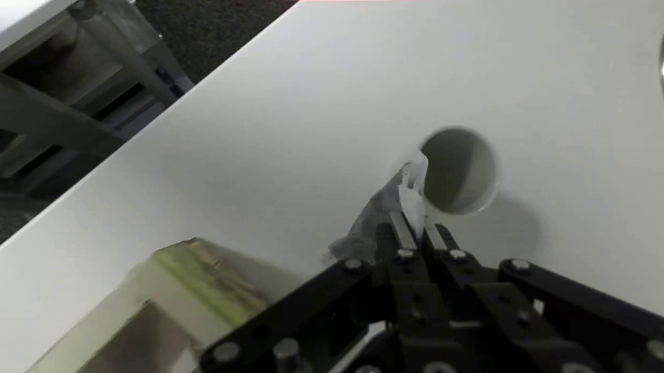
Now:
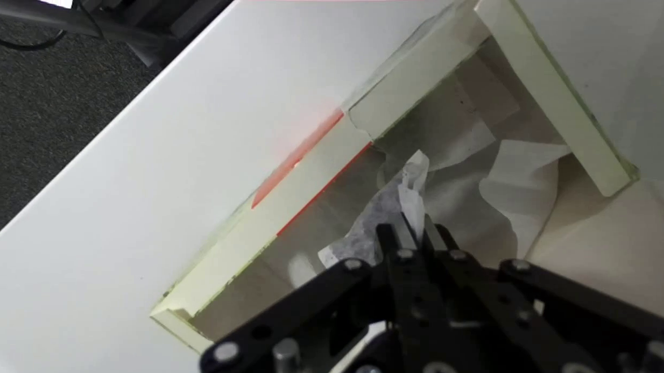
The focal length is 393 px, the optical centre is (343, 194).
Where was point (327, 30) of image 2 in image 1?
[95, 262]
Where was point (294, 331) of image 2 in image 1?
on the gripper
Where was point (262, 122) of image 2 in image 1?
[28, 351]
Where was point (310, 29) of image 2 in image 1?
[78, 262]
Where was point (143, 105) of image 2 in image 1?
out of view
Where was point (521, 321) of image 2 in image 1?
on the gripper
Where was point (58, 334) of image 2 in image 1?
out of view
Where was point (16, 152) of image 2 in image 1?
out of view
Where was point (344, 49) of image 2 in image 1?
[111, 276]
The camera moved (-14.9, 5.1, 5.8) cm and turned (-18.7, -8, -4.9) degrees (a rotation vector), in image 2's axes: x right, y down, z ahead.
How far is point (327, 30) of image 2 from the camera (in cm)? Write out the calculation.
Same point in image 1: (95, 262)
Lens distortion: small
Corrected for the turn = (95, 262) rotated by (18.7, 8, 4.9) degrees = (166, 114)
Shift in x = 166 − 327 = -161 px
Pixels from centre = 166 − 343 = -177 px
Depth = (focal length × move right − pixels from centre × move ahead) / shift = (393 × (-14.9) − (-177) × 5.8) / (-161) = (-5855.7 − (-1026.6)) / (-161) = -4829.1 / (-161) = 30.0 cm
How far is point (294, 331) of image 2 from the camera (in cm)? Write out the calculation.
Same point in image 1: it moves with the camera, so can't triangulate
Depth ≈ 9.4 cm
